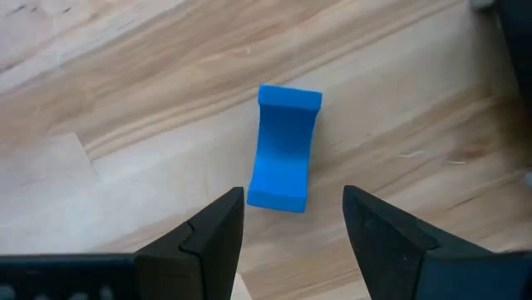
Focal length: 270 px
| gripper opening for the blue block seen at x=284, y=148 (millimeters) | 29 |
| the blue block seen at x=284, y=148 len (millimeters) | 61 |
